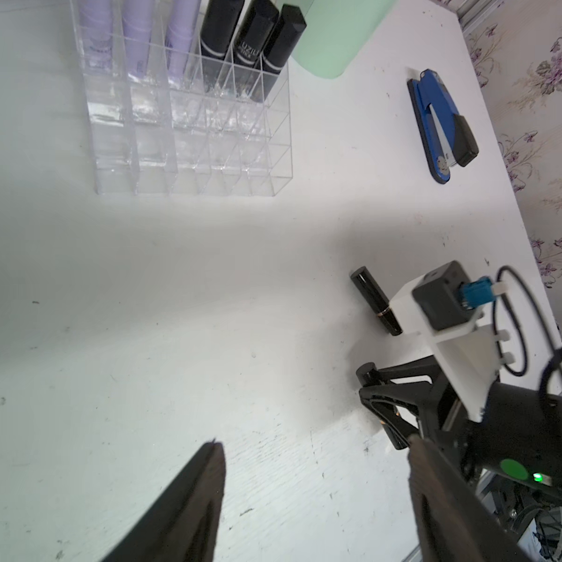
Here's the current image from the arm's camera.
If a grasp were aimed at the exact centre of this view, on which side of the gripper would the blue stapler be, right or left?
Right.

Which half of the frame is the worse place to drop a tool that must not touch the blue stapler, left or right?
Right.

